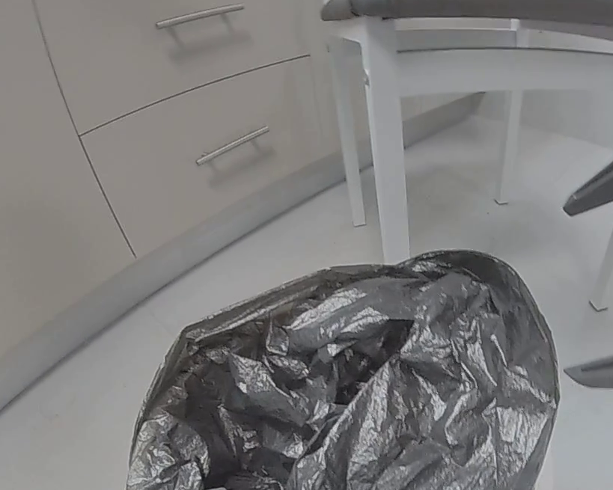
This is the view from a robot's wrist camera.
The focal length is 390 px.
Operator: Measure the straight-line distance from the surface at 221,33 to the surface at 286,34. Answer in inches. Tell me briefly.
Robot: Estimated: 5.2 inches.
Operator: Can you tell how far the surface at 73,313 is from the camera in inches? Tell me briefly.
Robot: 25.9 inches from the camera.
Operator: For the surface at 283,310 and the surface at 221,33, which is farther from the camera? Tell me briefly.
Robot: The surface at 221,33, by depth.
